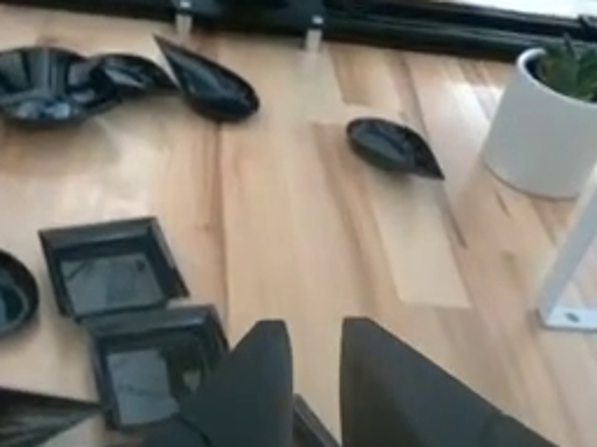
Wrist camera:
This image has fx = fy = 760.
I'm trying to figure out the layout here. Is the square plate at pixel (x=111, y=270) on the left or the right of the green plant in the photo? left
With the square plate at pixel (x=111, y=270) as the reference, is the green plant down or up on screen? up
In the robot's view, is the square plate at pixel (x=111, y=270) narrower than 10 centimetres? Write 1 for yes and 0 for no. 1
